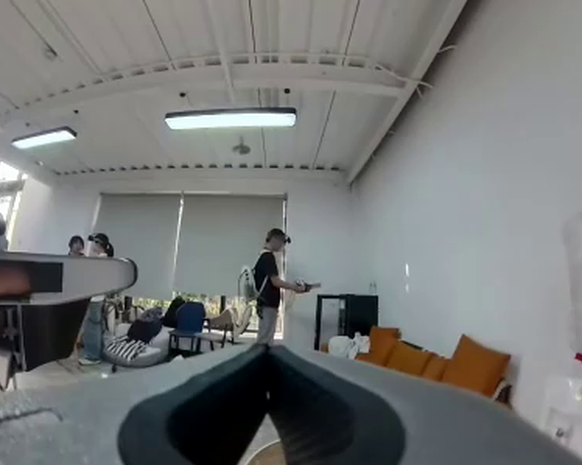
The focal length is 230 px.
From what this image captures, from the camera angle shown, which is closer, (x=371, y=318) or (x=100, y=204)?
(x=371, y=318)

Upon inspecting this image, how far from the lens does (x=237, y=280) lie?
3.908 m

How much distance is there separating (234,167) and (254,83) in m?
2.192

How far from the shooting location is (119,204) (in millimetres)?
4083

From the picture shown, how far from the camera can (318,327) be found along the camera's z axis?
2.721m

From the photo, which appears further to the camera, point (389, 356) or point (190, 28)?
point (389, 356)

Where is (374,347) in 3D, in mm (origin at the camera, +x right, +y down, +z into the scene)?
(924, 1235, 2360)

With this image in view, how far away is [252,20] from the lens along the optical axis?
4.796 ft

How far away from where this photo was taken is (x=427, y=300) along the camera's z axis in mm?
1931

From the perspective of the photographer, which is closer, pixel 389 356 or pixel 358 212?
pixel 389 356

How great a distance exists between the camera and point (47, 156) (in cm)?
293.8

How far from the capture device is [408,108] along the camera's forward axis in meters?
2.236

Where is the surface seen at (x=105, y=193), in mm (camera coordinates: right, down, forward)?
(-3945, -860, 4046)

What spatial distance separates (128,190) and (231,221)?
227.0 centimetres

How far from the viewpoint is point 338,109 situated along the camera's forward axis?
8.366ft

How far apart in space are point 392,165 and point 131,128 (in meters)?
3.466

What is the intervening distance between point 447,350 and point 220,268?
3.434 meters
